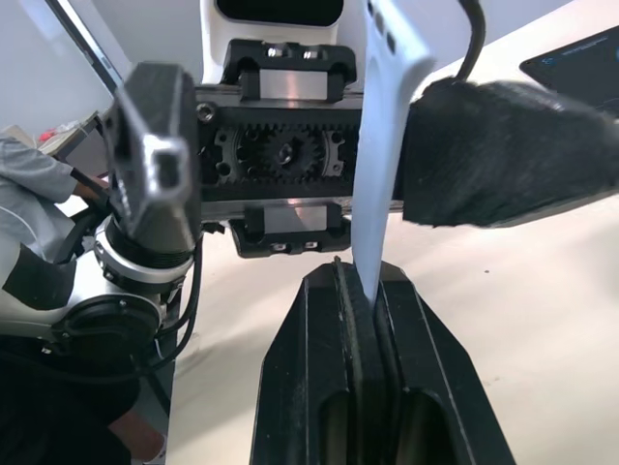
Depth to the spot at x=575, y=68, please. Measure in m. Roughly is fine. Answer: Close to 0.46 m.
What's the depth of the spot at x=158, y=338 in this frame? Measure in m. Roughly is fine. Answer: 0.30 m or so.
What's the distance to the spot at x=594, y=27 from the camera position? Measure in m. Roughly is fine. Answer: Close to 0.53 m.
